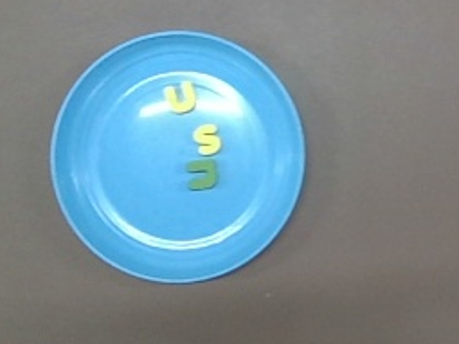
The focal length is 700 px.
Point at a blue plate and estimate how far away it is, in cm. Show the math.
Position in the image: (177, 139)
Opposite edges: (51, 157), (305, 157)
Size in the image = 305 - 51 = 254 px
True size ≈ 20.0 cm
Depth = focal length · true size / size in the image = 700 · 20.0 / 254 = 55.1 cm
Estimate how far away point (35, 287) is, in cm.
56.3
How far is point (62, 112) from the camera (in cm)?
54.5
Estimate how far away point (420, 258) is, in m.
0.578
